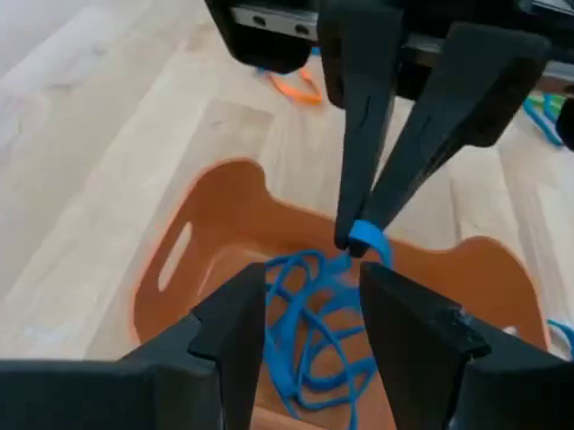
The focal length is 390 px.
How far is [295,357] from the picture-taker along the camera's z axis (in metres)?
0.183

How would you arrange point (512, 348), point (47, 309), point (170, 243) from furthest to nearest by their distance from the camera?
point (47, 309), point (170, 243), point (512, 348)

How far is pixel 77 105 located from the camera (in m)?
0.260

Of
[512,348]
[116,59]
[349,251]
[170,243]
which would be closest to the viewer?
[512,348]

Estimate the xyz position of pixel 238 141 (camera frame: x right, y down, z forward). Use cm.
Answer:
(-3.4, -5.1, 27.1)

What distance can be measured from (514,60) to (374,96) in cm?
4.0

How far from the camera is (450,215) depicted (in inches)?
10.56

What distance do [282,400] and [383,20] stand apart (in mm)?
153

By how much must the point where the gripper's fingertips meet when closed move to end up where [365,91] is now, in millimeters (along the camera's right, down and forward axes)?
(18, -61, 19)

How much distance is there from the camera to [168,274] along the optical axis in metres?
0.158

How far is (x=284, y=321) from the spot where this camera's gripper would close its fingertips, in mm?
87

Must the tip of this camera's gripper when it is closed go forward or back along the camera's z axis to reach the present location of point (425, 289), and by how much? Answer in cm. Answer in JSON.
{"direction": "back", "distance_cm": 2.3}

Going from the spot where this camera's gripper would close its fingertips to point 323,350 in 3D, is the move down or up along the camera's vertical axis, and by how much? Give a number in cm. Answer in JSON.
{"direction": "down", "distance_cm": 4.6}

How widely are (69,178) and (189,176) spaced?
0.069 meters

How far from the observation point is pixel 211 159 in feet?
0.836

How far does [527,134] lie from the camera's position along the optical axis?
352 mm

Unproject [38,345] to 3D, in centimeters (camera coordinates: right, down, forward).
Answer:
(-10.9, 5.8, 16.6)

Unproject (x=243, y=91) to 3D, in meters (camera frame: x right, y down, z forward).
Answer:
(-0.035, -0.098, 0.306)

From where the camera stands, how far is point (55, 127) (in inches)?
9.62

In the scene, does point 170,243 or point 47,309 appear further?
point 47,309

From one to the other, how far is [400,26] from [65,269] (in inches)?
7.18

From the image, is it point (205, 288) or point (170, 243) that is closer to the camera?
point (170, 243)

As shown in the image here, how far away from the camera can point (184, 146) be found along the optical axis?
0.258 metres

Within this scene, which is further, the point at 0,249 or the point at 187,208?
the point at 0,249

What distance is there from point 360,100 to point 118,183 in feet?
0.526

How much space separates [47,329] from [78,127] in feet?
0.450

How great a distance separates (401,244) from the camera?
0.635ft
